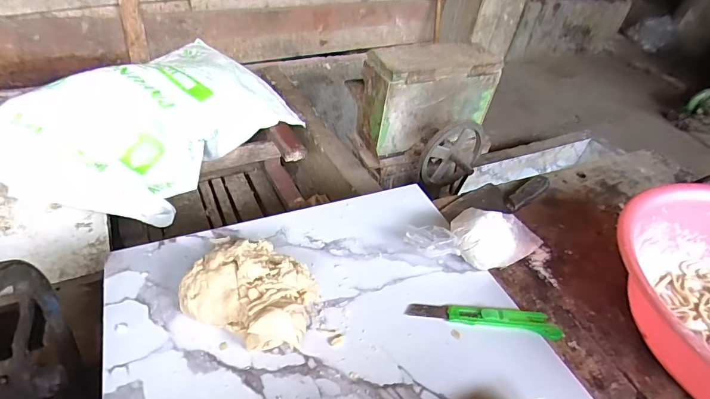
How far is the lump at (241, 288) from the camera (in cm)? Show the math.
Edges: (196, 261), (310, 324)
Real span parallel to the image plane ≈ 15.9 cm
Span in pixels = √((310 − 196)² + (324 − 261)²) = 130 px
Focal length ≈ 400 px
Depth = focal length × real span / span in pixels = 400 × 15.9 / 130 = 48.9 cm
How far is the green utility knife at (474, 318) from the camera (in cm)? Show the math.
Edges: (408, 305), (563, 332)
Real span parallel to the image plane ≈ 20.2 cm
Span in pixels = √((563 − 408)² + (332 − 305)²) = 157 px
Depth = focal length × real span / span in pixels = 400 × 20.2 / 157 = 51.5 cm
